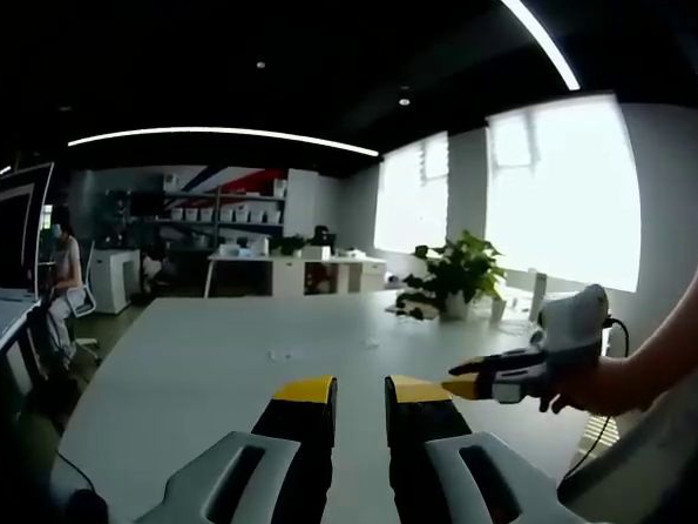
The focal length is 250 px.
<question>How far is the table seen at column 198, row 380 from where the picture was taken?
Options: 0.39 metres | 0.82 metres</question>
<answer>0.39 metres</answer>
<question>Which object has the greater depth, the potted plant seen at column 459, row 274 or point column 216, row 207?
Options: point column 216, row 207 | the potted plant seen at column 459, row 274</question>
<answer>point column 216, row 207</answer>
<question>what depth is point column 222, row 185 at
Options: 0.90 metres | 4.19 metres | 1.94 metres</question>
<answer>4.19 metres</answer>
<question>What's the depth of point column 543, row 286 in this frame?
Options: 0.49 metres | 0.83 metres</question>
<answer>0.83 metres</answer>
<question>whether point column 278, row 207 is farther from the viewer than point column 530, row 102
Options: No | Yes</question>
<answer>Yes</answer>
<question>Has point column 454, row 69 got more than 4.6 metres of space between it and the camera?
Options: No | Yes</question>
<answer>No</answer>
<question>Say whether point column 174, row 271 is located less than 2 metres from the camera that shot this.
Options: No | Yes</question>
<answer>No</answer>
